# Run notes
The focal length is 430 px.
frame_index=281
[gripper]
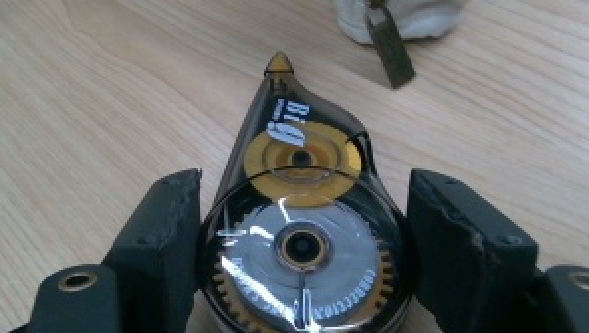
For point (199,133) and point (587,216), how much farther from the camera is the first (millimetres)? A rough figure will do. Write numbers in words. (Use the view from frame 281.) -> Twenty-nine millimetres
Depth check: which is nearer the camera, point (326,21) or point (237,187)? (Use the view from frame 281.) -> Point (237,187)
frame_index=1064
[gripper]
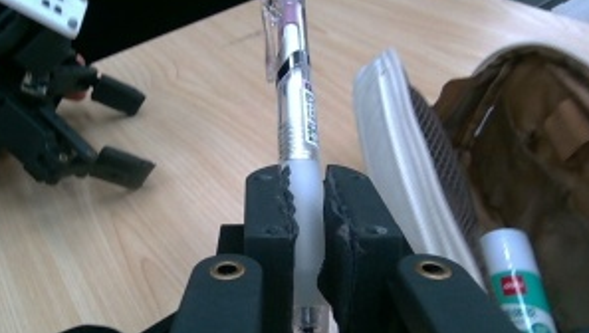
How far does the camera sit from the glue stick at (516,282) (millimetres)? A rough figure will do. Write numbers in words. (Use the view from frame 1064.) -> Two hundred fourteen millimetres
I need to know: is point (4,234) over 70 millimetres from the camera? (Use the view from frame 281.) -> Yes
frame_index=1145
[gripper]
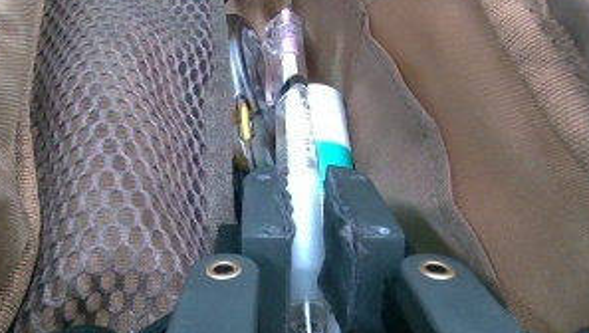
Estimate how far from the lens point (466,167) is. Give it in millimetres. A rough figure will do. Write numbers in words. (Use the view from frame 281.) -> One hundred twenty-eight millimetres
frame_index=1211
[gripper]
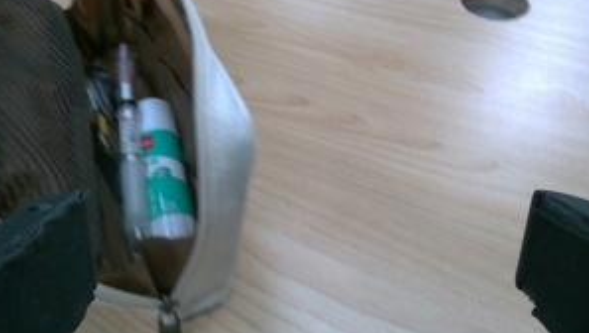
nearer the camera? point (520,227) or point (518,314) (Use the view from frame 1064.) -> Point (518,314)
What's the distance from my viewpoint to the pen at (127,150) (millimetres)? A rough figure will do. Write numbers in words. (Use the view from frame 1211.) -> Two hundred fifteen millimetres
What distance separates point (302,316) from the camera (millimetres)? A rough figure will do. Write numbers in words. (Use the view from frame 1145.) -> Eighty-four millimetres
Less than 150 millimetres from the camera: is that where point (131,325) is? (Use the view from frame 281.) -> Yes
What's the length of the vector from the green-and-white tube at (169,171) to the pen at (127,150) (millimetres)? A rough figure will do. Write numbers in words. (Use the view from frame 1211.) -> Twenty-four millimetres
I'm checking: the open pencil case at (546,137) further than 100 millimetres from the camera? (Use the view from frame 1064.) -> Yes
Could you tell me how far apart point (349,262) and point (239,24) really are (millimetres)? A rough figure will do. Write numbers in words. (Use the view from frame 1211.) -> Two hundred sixteen millimetres
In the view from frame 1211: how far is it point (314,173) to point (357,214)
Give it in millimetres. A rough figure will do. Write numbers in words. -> Thirty-six millimetres
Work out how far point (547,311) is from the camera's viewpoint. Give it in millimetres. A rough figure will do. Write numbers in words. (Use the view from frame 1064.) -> Two hundred six millimetres
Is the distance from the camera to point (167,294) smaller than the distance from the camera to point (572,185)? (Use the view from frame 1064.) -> No
